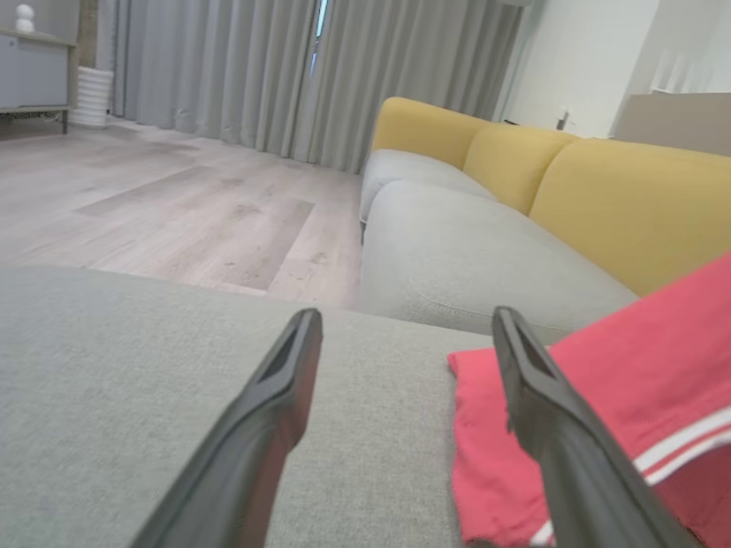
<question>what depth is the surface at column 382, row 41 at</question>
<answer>131.0 in</answer>
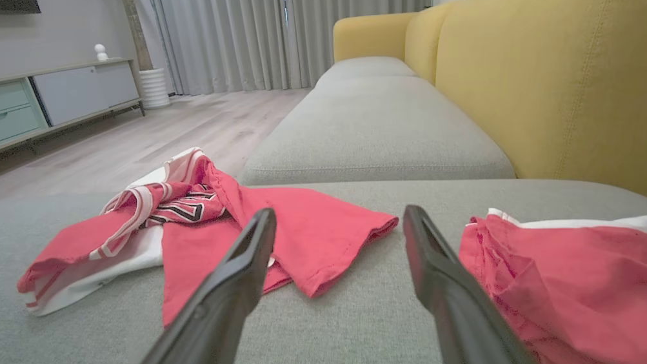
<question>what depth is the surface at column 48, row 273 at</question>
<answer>11.0 in</answer>
